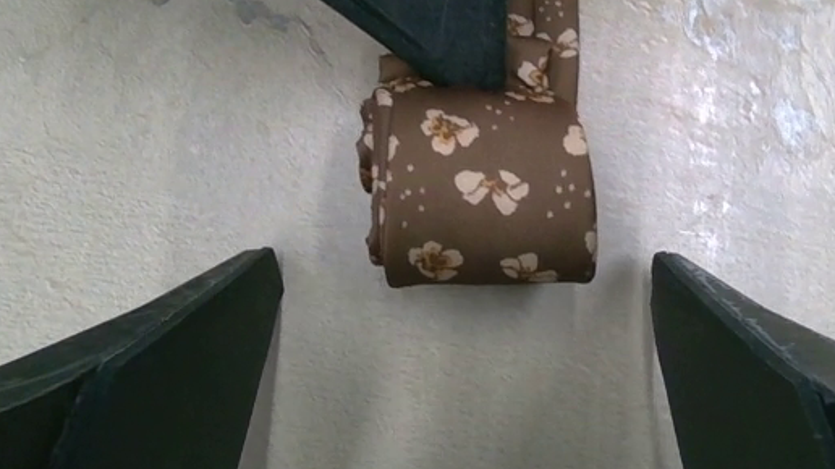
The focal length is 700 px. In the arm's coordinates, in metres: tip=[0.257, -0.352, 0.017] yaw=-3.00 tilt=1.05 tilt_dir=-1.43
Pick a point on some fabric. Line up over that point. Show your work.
Fabric: at (474, 165)
Spot straight below the gripper: (461, 268)
Offset right in the picture ≈ 0.002 m
Offset up in the picture ≈ 0.017 m
Picture right, in the arm's axes = (cos(yaw), sin(yaw)) = (cos(-3.00), sin(-3.00)) = (-0.990, -0.141)
Picture up, in the arm's axes = (-sin(yaw), cos(yaw)) = (0.141, -0.990)
Move = offset right · picture right + offset up · picture up = 0.002 · (-0.990, -0.141) + 0.017 · (0.141, -0.990) = (0.000, -0.017) m
New position = tip + move = (0.257, -0.352) + (0.000, -0.017) = (0.257, -0.369) m
Length of the move = √(0.000² + (-0.017)²) = 0.017 m
Lined up to begin with (within 0.02 m)? 0.017 < 0.02, so yes
